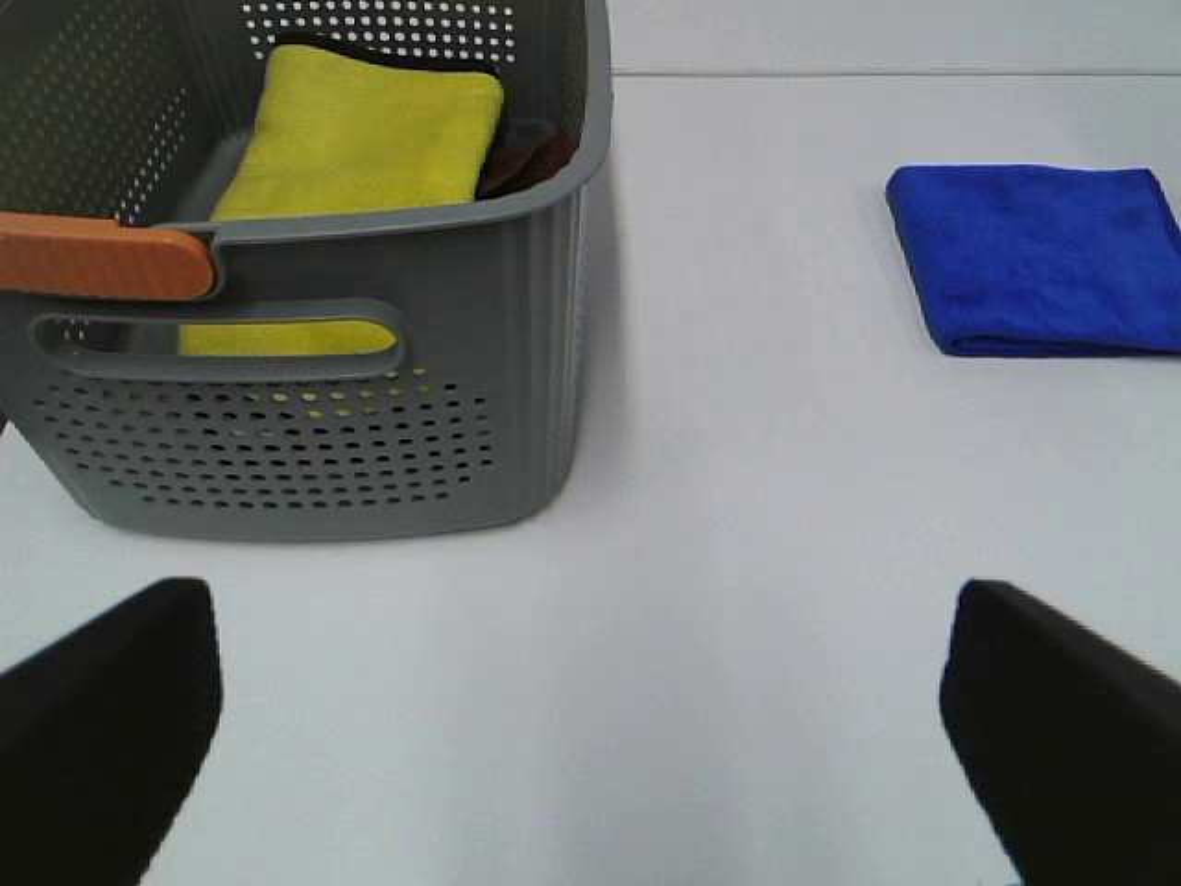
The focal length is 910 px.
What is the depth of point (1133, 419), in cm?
44.7
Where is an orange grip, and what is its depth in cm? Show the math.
Location: (102, 259)
Opposite edges: (104, 297), (110, 220)
Size in the image = √((110 - 104)² + (297 - 220)²) = 77 px
Real size ≈ 2.2 cm
Distance from the camera = focal length · real size / size in the image = 910 · 2.2 / 77 = 26.0 cm
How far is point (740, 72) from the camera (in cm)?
65.2
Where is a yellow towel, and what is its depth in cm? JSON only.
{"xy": [360, 150], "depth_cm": 51.5}
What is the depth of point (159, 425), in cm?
32.6
